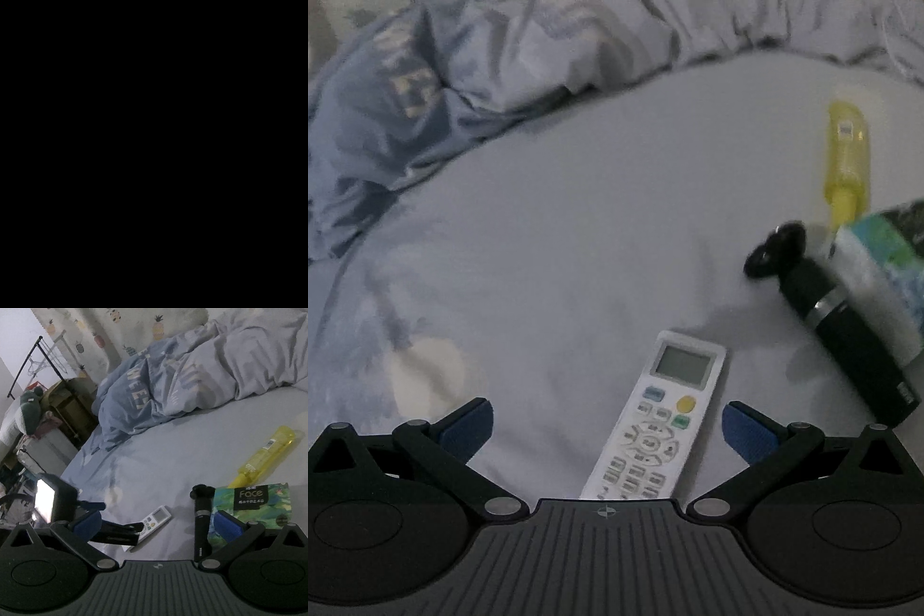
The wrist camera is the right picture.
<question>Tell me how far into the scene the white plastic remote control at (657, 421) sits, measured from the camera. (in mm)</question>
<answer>approximately 209mm</answer>
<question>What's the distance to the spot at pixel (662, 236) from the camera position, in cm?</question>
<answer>approximately 28.7cm</answer>
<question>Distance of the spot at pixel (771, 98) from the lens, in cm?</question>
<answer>approximately 38.1cm</answer>
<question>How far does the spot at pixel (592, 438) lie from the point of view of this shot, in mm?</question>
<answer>approximately 213mm</answer>
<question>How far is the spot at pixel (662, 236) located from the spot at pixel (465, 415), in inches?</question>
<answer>approximately 8.6in</answer>
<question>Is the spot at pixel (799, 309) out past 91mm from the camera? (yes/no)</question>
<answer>yes</answer>
